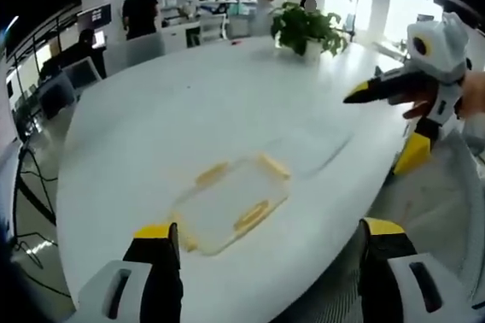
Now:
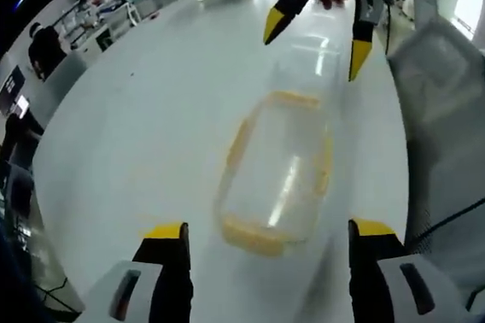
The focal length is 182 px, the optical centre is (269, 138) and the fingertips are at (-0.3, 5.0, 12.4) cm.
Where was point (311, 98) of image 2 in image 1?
[284, 173]
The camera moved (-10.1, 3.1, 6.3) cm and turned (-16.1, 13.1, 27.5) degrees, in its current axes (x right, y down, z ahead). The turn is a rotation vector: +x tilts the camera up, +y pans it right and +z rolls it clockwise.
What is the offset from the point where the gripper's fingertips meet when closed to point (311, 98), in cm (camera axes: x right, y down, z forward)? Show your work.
Match in image 1: (284, 173)
Lens distortion: small
Corrected for the turn = (284, 173) rotated by (16.1, -13.1, -27.5) degrees = (246, 122)
Shift in x = 246 - 311 = -65 px
Pixels from centre = 246 - 269 = -23 px
Depth = (focal length * move right - pixels from centre * move ahead) / shift = (182 * (-10.1) - (-23) * 6.3) / (-65) = (-1838.2 - (-144.9)) / (-65) = -1693.3 / (-65) = 26.1 cm
Right of the camera ~ 6.2 cm
Down from the camera ~ -6.0 cm
From the fingertips = (right, down, depth) - fingertips = (6.2, -6.0, 26.1) - (-0.3, 5.0, 12.4) = (6.5, -11.0, 13.7) cm
Between the fingers? no
